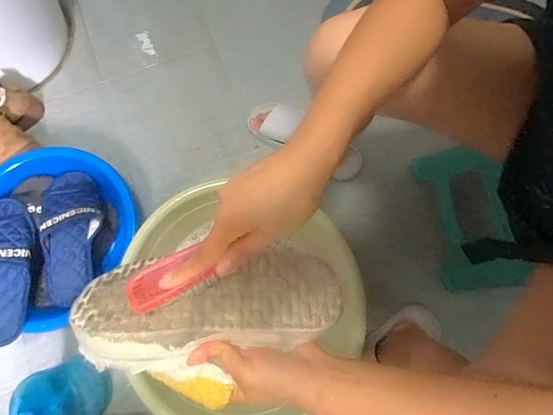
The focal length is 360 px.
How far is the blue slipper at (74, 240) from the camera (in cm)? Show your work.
Edge pixels: (77, 172), (58, 308)
True size across the line of sight ~ 26.9 cm
Size in pixels = sqrt((77 - 58)**2 + (308 - 172)**2) = 137 px
Distance from the camera = focal length * true size / size in pixels = 360 * 26.9 / 137 = 70.7 cm
